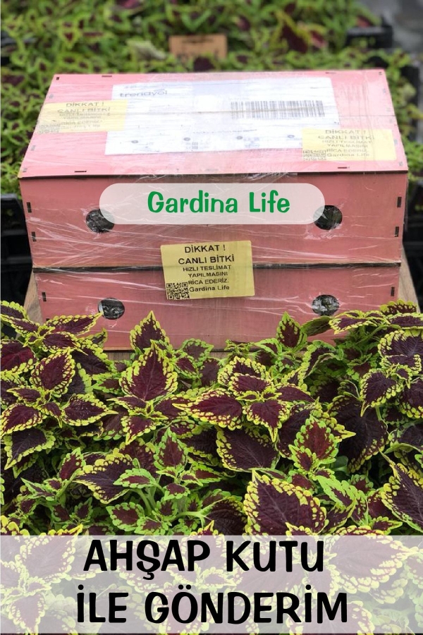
[request] Does the white shipping label sit beyond the 670 mm mark from the camera?
a. No b. Yes
[reply] b. Yes
[request] In three-dimensional space, how far apart are the green and purple leaf @ [280, 507] and the yellow warning sticker @ [347, 144]?
a. 499 mm b. 346 mm
[reply] b. 346 mm
[request] Is the green and purple leaf @ [280, 507] farther from the camera than the point at [227, 144]?
a. No b. Yes
[reply] a. No
